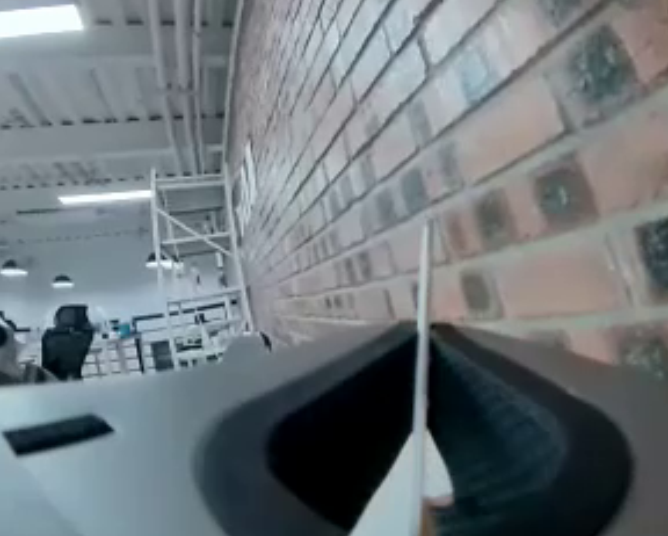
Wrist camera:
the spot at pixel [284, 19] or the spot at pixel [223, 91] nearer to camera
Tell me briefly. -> Closer: the spot at pixel [284, 19]
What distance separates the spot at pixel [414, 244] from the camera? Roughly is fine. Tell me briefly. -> Maybe 0.41 m.
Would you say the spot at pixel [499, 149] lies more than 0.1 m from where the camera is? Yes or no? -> Yes
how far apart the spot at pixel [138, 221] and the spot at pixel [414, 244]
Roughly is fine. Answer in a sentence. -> I get 5.89 m.
